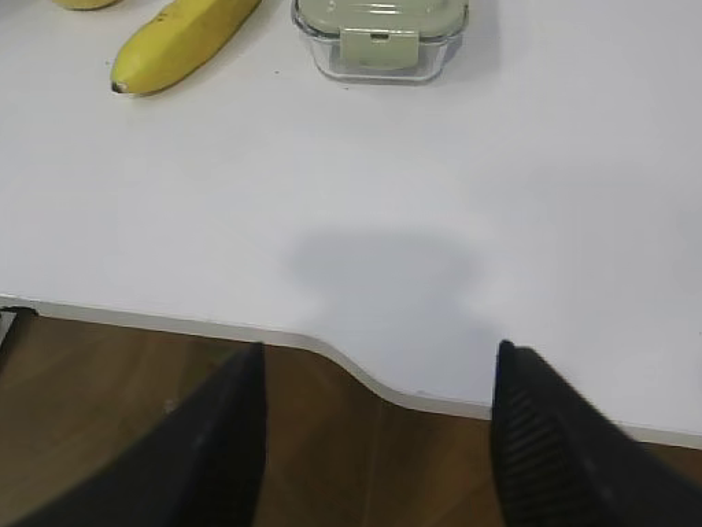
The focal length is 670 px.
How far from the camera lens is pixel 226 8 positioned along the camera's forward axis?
442mm

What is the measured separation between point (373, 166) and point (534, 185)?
0.096 meters

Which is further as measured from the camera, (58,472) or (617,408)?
(58,472)

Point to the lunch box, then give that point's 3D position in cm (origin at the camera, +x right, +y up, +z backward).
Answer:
(381, 10), at (1.8, 14.7, -38.9)

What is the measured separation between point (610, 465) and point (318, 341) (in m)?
0.268

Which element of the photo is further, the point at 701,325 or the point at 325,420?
the point at 325,420

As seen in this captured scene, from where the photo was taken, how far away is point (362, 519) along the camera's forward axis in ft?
3.564

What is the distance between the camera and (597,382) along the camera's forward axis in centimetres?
32.5

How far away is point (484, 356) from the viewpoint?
1.095 ft

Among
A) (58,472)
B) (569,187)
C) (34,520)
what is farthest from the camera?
(58,472)

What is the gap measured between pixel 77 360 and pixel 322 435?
0.459m

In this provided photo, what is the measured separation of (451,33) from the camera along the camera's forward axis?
0.388 metres

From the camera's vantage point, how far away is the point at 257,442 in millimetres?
113

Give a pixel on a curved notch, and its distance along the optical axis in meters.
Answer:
(355, 367), 0.337 meters

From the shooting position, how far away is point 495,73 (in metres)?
0.444

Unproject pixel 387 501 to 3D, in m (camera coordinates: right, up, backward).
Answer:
(0.059, -0.386, -1.100)

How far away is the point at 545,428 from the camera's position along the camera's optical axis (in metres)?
0.091

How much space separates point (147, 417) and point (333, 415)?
1.036 feet

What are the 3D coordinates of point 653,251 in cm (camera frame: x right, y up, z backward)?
(16.6, 0.6, -36.4)
